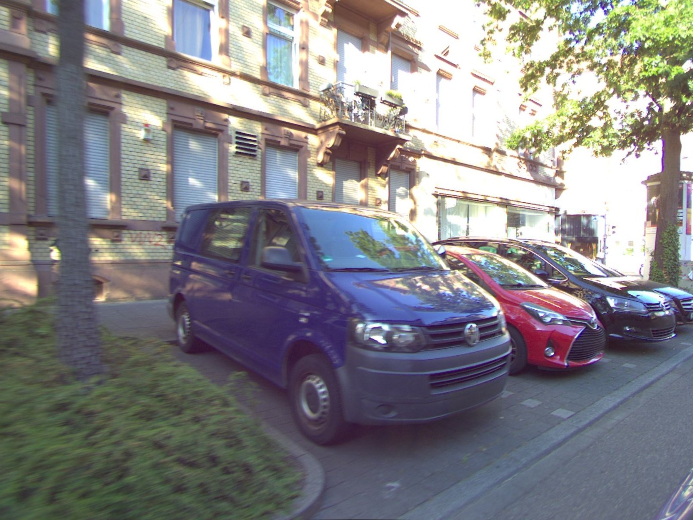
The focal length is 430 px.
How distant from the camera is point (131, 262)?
30.1 ft

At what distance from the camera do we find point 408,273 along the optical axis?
354 cm

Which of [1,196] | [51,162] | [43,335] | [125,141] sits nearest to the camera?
[43,335]

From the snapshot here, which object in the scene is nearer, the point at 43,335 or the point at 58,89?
the point at 58,89

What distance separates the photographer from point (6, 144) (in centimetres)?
775

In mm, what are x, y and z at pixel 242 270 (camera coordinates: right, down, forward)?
(-1010, 97, 4237)

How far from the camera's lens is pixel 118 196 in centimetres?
901

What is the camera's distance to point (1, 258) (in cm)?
769

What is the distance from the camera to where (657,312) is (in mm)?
6211

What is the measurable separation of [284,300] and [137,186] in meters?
7.04

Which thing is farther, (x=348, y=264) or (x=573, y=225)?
(x=573, y=225)

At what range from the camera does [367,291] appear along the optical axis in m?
3.11

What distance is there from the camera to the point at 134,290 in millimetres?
9177

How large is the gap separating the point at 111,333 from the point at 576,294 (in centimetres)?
627

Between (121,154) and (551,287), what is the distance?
335 inches

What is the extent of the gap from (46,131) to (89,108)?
7271 mm

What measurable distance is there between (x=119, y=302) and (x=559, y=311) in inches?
310

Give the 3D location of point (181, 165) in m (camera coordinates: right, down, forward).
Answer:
(-3.80, -2.10, 10.00)

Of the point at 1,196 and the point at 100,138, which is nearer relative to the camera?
the point at 1,196

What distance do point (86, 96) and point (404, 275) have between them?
244 centimetres

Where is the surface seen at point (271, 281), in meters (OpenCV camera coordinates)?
(-0.66, 0.18, 3.85)

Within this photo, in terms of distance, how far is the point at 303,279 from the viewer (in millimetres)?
3470

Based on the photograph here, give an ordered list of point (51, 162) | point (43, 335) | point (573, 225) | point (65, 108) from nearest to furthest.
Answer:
point (65, 108) → point (43, 335) → point (51, 162) → point (573, 225)
